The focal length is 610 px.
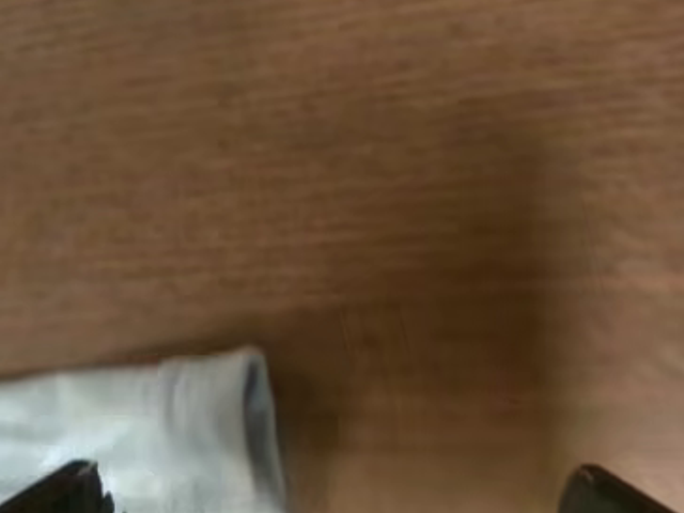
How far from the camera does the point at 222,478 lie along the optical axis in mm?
126

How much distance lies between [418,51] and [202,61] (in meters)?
0.047

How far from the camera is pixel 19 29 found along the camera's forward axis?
0.466 feet

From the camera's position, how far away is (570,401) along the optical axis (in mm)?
114

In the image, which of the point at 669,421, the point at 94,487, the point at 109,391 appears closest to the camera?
the point at 94,487

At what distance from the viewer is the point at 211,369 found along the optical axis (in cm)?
12.8

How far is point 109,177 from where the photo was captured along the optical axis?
0.136m

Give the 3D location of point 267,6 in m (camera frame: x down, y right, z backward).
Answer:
(-0.053, -0.016, -0.130)

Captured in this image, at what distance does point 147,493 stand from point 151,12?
0.105 m

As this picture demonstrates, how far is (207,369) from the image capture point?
129mm

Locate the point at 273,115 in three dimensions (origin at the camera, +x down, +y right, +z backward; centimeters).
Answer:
(-3.0, -1.4, -12.9)

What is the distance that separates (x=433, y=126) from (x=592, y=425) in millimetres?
64

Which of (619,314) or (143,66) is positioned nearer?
(619,314)

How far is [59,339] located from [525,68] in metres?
0.115

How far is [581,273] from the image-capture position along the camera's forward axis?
4.52 inches

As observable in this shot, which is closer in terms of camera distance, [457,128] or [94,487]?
[94,487]

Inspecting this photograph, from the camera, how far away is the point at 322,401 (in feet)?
0.407

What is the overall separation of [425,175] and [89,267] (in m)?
0.077

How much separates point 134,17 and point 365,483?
112mm

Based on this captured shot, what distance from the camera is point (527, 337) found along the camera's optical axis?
4.58 inches

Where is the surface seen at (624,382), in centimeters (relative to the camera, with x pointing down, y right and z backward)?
(2.3, 5.2, -11.2)

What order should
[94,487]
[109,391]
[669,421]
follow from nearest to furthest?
[94,487] → [669,421] → [109,391]
